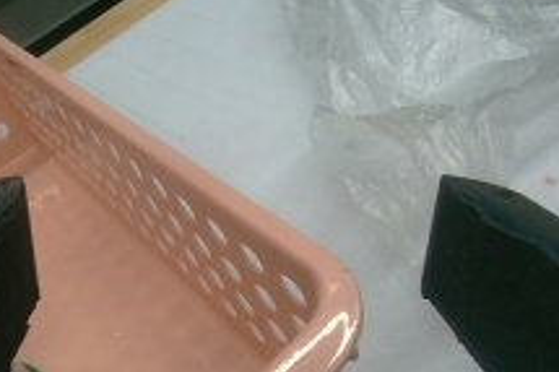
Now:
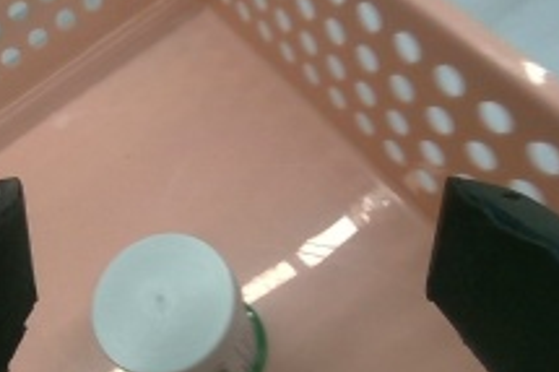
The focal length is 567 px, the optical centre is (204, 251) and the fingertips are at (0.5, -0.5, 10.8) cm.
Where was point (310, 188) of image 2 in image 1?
[112, 289]
